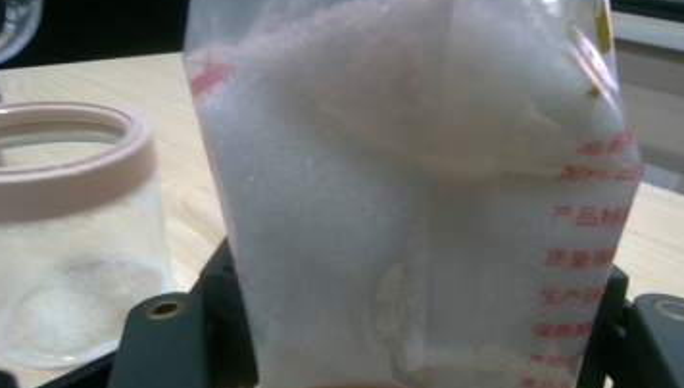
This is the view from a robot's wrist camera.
Depth of the point at x=661, y=158 minus depth of the point at x=39, y=363? 1059 millimeters
depth of the point at x=669, y=135 relative to the point at x=58, y=300, how much more 1040 millimeters
Which one is deeper in the image, the point at x=110, y=27 or the point at x=48, y=342? The point at x=110, y=27
Depth of the point at x=85, y=356 from the viewer? 180 millimeters
Roughly how far is the point at x=39, y=363 from the point at x=110, y=27 in the actual scene? 792 millimeters
